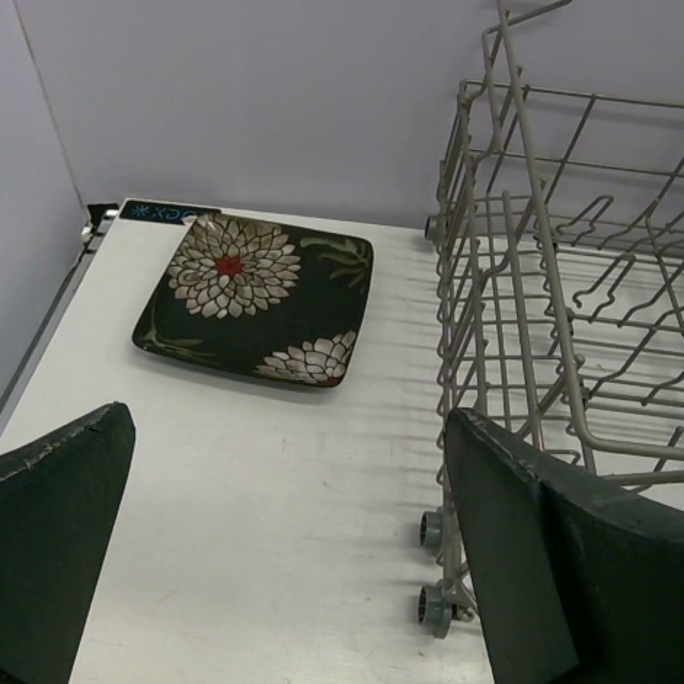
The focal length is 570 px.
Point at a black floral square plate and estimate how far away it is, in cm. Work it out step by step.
Location: (261, 299)
Opposite edges: (160, 280), (361, 317)
Span in pixels = √((361 − 160)² + (317 − 280)²) = 204 px
Real span ≈ 19.3 cm
Distance from the camera = focal length × real span ÷ span in pixels = 570 × 19.3 ÷ 204 = 53.9 cm
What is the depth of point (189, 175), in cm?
62.0
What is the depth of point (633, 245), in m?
0.600
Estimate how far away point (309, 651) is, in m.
0.371
